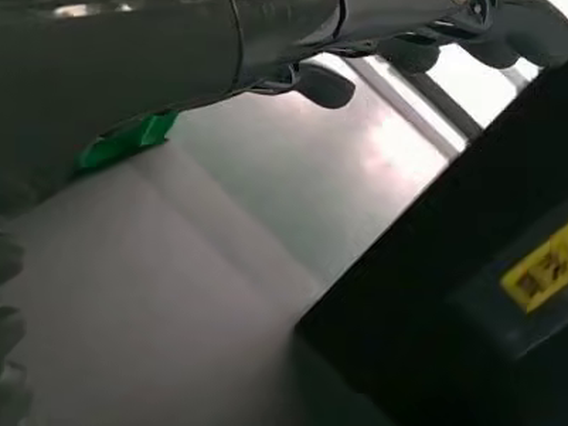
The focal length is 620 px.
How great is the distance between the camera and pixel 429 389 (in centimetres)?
35.0

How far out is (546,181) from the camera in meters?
0.266

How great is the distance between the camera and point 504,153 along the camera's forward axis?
27.3 centimetres

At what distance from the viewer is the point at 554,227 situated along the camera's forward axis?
0.891ft
